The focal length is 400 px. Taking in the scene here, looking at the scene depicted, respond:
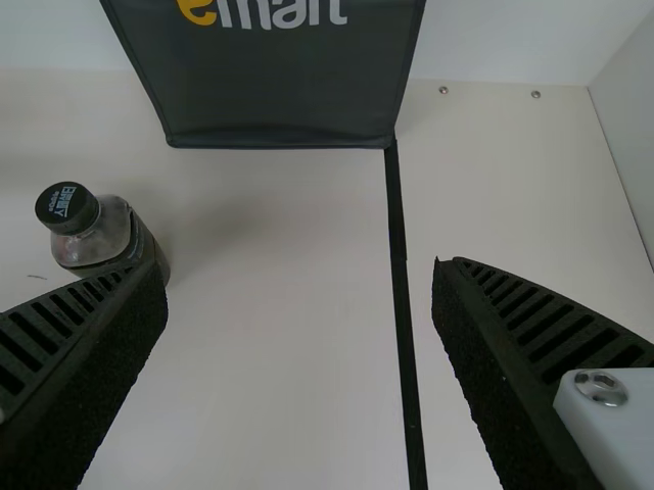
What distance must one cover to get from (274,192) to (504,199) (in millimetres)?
295

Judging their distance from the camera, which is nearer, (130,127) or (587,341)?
(587,341)

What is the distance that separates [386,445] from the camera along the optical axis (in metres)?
0.388

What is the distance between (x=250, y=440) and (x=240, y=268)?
0.179 m

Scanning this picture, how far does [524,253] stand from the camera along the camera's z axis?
0.484 metres

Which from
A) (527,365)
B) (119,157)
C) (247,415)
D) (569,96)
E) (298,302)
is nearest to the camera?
(527,365)

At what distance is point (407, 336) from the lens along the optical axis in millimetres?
435

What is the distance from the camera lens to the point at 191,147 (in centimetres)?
52.5

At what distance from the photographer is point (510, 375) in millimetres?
71

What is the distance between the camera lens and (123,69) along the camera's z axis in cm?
58.1

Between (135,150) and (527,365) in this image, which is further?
(135,150)

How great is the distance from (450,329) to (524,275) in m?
0.423

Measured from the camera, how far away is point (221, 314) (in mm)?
436

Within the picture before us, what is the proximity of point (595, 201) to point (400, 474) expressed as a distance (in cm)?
41.9

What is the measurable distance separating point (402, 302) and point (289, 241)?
0.148 m

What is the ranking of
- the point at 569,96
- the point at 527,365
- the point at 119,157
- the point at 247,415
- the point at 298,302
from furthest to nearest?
the point at 569,96
the point at 119,157
the point at 298,302
the point at 247,415
the point at 527,365

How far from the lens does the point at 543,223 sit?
0.504 metres

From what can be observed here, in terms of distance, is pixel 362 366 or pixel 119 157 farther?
pixel 119 157

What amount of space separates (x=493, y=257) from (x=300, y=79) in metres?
0.302

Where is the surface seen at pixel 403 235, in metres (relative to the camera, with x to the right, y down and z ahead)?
(0.091, -0.011, 0.487)

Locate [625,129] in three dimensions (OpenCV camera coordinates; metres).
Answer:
(0.402, -0.156, 0.535)

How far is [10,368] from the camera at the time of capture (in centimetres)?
7.0

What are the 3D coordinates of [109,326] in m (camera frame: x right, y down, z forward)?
(-0.046, 0.017, 0.085)
